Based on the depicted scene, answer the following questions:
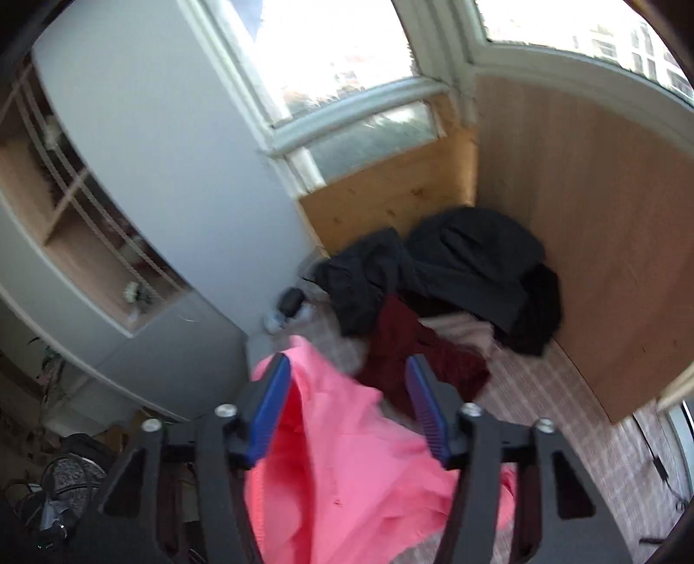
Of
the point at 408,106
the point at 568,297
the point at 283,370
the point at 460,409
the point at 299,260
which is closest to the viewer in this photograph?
the point at 460,409

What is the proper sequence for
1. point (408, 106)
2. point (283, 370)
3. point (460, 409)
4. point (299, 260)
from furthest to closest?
point (299, 260) > point (408, 106) > point (283, 370) > point (460, 409)

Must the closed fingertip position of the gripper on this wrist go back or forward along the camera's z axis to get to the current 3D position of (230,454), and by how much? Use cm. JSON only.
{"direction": "back", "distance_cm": 6.8}

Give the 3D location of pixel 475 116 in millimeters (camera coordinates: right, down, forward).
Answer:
(300, -405, 481)

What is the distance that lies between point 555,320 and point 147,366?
3.706 ft

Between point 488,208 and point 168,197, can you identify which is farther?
point 488,208

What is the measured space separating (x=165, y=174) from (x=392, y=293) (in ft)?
1.686

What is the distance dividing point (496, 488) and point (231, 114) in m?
0.558

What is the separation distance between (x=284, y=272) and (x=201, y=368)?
1.565ft

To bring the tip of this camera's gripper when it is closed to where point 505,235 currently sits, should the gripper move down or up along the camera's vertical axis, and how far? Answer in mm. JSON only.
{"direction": "up", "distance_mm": 138}

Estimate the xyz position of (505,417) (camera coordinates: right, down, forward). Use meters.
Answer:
(0.282, 0.229, 0.375)

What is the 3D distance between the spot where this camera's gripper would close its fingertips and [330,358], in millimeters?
474

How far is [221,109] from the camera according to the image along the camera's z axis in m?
0.366

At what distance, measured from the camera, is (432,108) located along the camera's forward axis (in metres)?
0.512

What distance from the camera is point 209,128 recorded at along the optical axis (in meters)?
0.379

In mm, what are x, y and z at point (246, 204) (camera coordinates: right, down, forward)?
(-209, -172, 503)

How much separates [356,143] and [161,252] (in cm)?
51.0

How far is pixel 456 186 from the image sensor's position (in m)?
0.575

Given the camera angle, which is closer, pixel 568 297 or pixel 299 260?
pixel 568 297

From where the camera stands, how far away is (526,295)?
0.428m

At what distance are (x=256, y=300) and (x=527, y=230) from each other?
2.137 ft

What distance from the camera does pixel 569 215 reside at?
1.033 feet

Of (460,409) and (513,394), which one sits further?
(513,394)

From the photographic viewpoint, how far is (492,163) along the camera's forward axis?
453mm

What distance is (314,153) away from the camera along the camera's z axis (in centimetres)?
54.7

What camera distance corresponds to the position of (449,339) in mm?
469

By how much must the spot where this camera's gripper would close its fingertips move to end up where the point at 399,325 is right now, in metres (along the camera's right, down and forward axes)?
(0.093, 0.030, 0.350)
